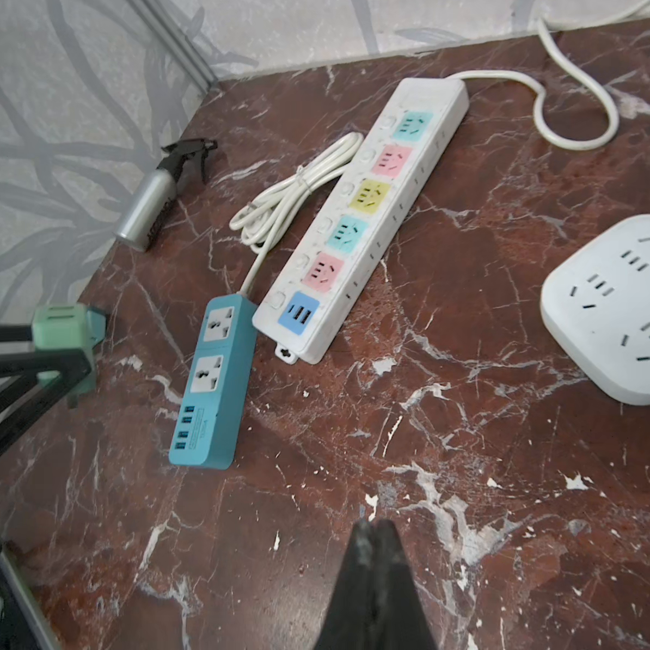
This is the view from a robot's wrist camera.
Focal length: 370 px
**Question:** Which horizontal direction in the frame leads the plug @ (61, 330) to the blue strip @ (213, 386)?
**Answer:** Right

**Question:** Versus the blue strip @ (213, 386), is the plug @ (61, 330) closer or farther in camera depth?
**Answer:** Closer

